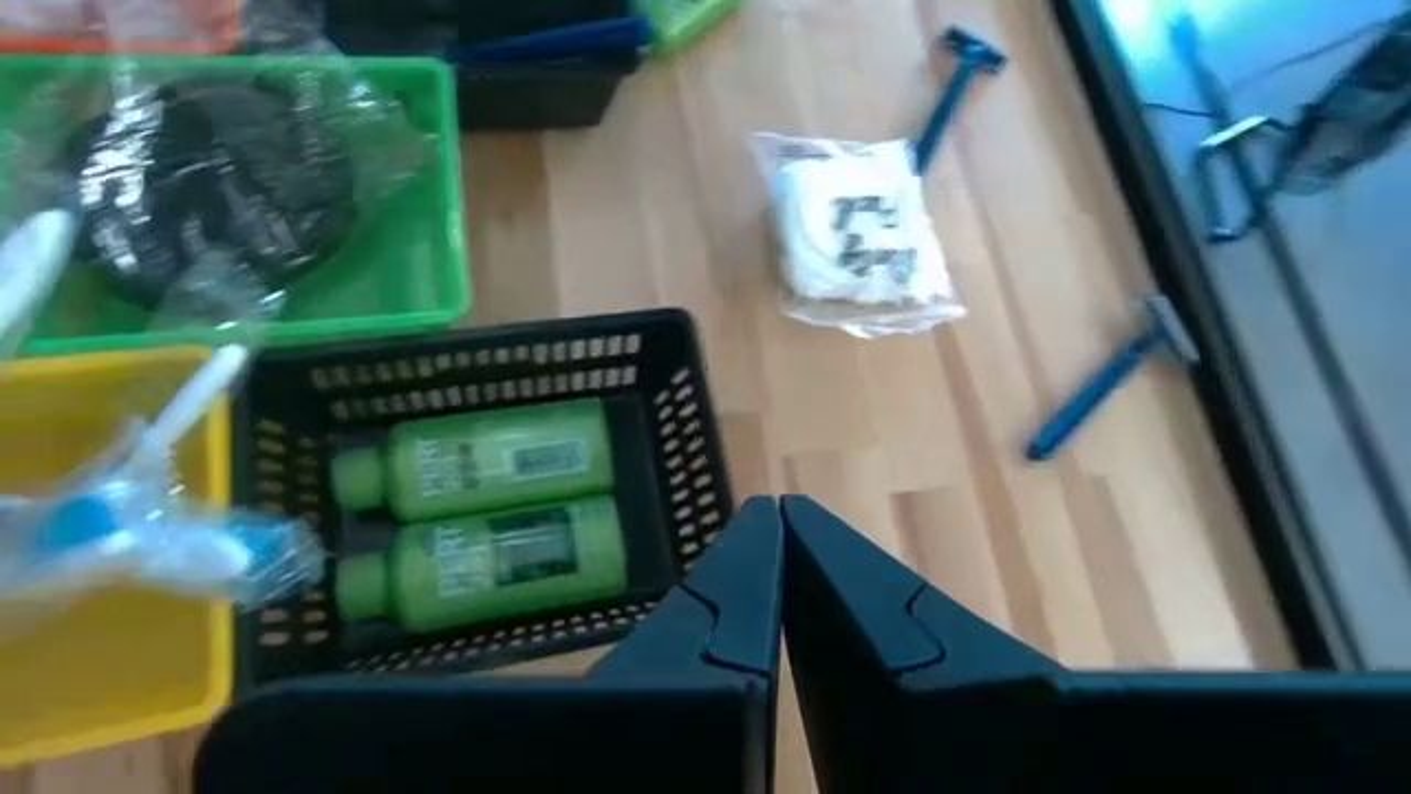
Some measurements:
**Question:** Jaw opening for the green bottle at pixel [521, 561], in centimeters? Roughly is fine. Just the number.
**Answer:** 4

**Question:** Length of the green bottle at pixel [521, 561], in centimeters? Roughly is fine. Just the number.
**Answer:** 10

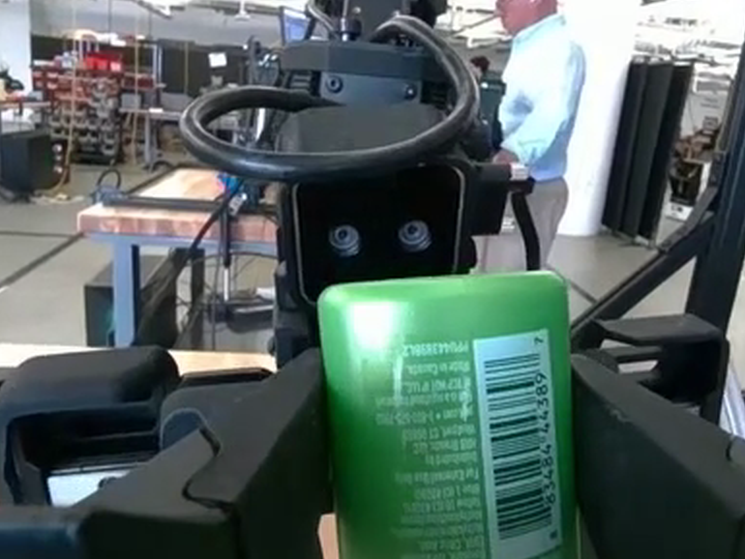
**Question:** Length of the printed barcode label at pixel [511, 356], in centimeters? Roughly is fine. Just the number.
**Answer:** 3

